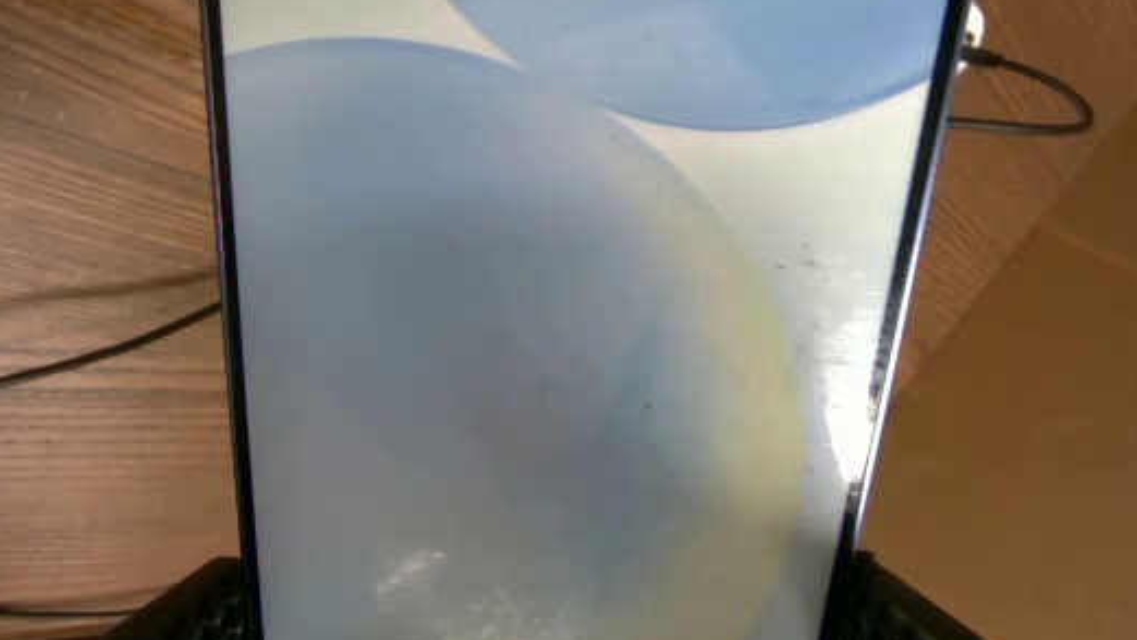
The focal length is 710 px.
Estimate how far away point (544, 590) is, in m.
0.092
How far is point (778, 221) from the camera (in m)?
0.079
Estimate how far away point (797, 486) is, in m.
0.088
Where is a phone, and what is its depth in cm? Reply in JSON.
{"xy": [572, 158], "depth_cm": 7.6}
